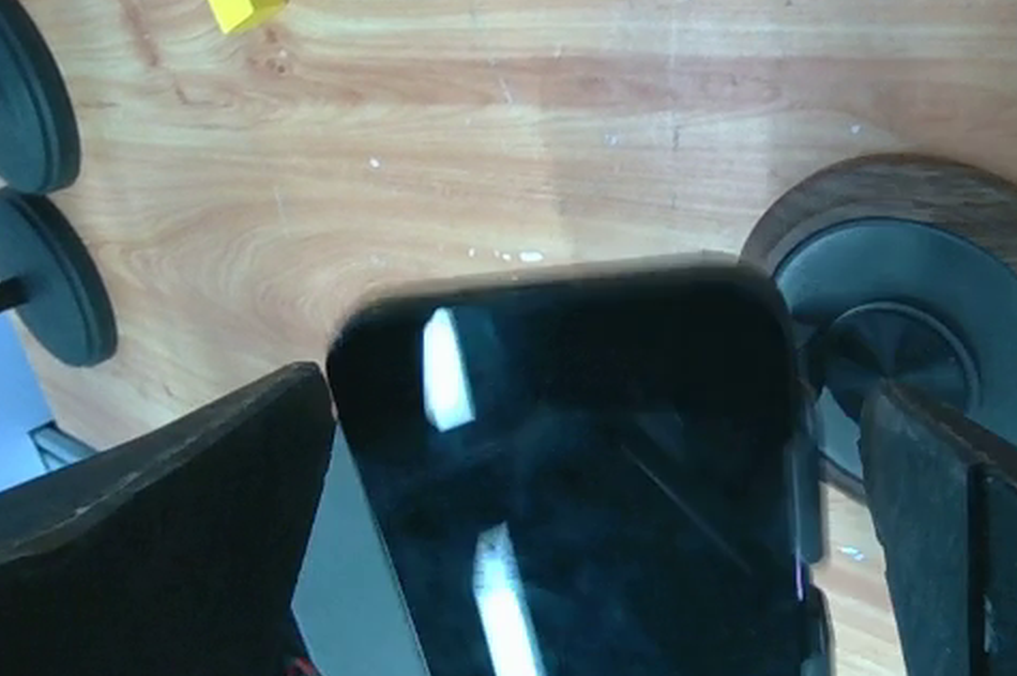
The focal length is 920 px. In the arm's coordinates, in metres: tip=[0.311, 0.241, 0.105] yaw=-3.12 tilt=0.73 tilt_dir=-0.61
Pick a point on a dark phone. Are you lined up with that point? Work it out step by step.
Dark phone: at (572, 407)
Going straight down, the gripper lands at: (592, 386)
Offset right in the picture ≈ 0.009 m, ignoring height (the point only appears left of the landing spot because of the viewpoint)
Offset up in the picture ≈ 0.009 m, ignoring height (the point only appears below the landing spot because of the viewpoint)
Picture right, in the arm's axes = (cos(yaw), sin(yaw)) = (cos(-3.12), sin(-3.12)) = (-1.000, -0.022)
Picture up, in the arm's axes = (-sin(yaw), cos(yaw)) = (0.022, -1.000)
Move = offset right × picture right + offset up × picture up = 0.009 × (-1.000, -0.022) + 0.009 × (0.022, -1.000) = (-0.009, -0.009) m
Target = tip + move = (0.311, 0.241) + (-0.009, -0.009) = (0.302, 0.232) m
Length of the move = √((-0.009)² + (-0.009)²) = 0.013 m
Lined up (within 0.02 m)? 0.013 < 0.02, so yes
